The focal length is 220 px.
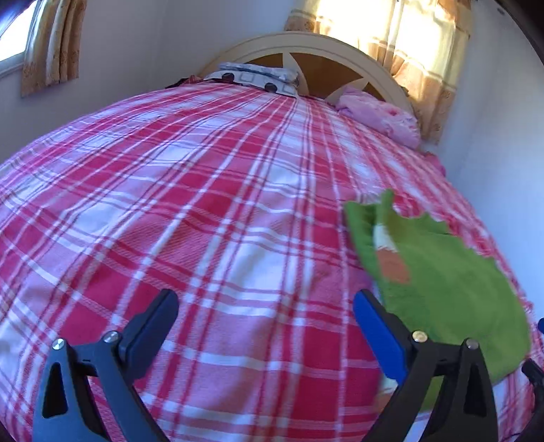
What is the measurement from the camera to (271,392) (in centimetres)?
10.0

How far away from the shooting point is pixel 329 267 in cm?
19.5

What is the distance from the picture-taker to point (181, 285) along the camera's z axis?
14.2cm

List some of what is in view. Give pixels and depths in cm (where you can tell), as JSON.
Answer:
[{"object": "green knitted sweater", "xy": [447, 289]}, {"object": "cream headboard", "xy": [306, 47], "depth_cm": 120.9}, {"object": "pink pillow", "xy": [383, 118], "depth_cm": 109.2}, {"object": "patterned pillow", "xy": [256, 76], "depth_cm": 114.5}, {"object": "white wall", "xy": [500, 164]}]

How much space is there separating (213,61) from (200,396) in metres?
1.920

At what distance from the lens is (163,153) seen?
0.925 ft

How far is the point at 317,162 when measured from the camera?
38.1cm

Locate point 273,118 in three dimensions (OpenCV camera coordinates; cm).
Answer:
(0.6, -30.4, 58.9)

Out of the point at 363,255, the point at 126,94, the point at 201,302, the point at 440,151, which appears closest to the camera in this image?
the point at 201,302

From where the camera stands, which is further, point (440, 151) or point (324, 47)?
point (440, 151)

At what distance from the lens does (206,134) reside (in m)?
0.365

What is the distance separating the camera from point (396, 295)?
0.157 metres

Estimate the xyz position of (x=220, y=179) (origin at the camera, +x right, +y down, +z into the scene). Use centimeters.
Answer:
(-6.3, -5.2, 26.1)

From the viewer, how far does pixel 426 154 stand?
56.86 inches

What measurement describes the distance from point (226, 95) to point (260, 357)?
918 millimetres

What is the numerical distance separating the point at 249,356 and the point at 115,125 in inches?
19.19

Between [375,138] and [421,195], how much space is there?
522mm

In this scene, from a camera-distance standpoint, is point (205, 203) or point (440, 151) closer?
point (205, 203)
